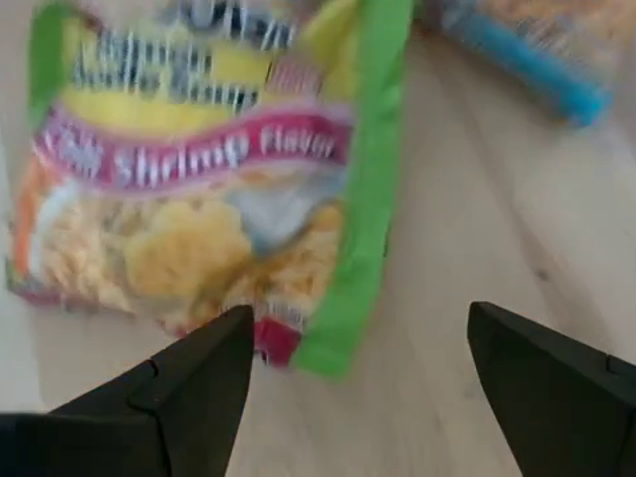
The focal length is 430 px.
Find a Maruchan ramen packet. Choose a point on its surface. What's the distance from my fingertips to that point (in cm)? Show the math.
Where the fingertips would meet: at (358, 317), depth ≈ 11.0 cm
Maruchan ramen packet: at (203, 205), depth ≈ 12.7 cm
Forward = object depth − fingertip depth = 12.7 − 11.0 = 1.7 cm
Right of the fingertips ≈ -4.4 cm
Down from the fingertips ≈ -3.0 cm
Distance = √(forward² + right² + down²) = √(1.7² + (-4.4)² + (-3.0)²) = 5.6 cm
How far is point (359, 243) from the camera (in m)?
0.134
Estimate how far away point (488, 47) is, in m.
0.142
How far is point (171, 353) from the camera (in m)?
0.077
